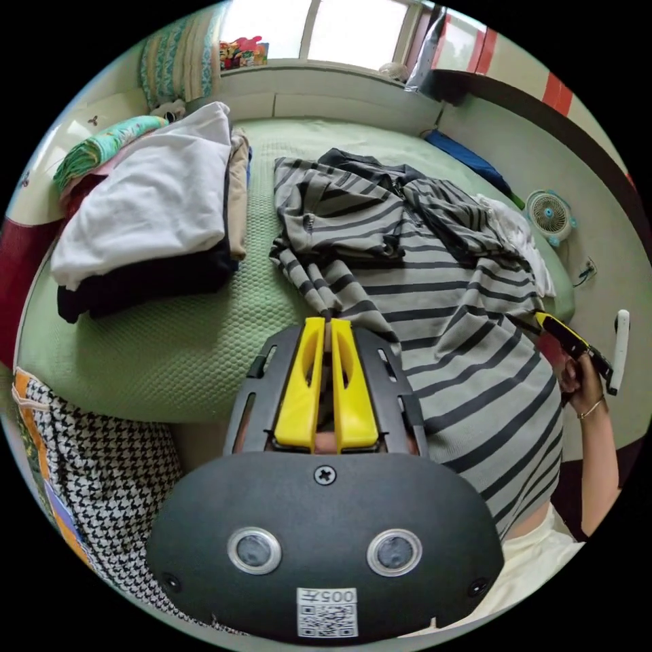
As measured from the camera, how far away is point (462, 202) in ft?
1.257

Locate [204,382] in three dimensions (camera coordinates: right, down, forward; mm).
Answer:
(-149, 63, 196)

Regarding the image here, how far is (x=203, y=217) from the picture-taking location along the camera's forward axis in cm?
15.3

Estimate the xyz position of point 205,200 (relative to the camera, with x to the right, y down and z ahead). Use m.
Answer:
(-0.134, -0.142, 0.154)

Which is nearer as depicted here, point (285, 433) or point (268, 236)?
point (285, 433)

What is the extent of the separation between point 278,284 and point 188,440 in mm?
716

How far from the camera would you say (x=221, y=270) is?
19.3 centimetres

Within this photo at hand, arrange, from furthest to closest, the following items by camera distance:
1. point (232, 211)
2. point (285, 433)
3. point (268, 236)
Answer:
point (268, 236), point (232, 211), point (285, 433)

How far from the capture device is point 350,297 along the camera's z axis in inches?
8.91

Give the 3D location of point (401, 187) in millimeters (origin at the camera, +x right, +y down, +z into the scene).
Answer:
(179, -346, 365)

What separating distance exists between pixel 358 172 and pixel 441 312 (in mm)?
378

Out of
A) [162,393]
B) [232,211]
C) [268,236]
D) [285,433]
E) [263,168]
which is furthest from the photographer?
[263,168]

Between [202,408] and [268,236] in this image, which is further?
[268,236]

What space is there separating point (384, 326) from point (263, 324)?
0.472 feet

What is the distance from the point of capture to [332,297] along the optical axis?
0.220m

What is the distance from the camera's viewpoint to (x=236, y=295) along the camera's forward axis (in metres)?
0.229

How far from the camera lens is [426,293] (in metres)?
0.251

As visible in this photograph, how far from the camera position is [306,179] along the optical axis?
0.852 ft

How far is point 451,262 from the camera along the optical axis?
280 millimetres

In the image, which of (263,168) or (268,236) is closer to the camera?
(268,236)

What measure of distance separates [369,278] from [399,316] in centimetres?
6.5

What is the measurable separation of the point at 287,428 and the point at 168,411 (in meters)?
0.248

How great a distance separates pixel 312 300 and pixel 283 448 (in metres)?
0.163
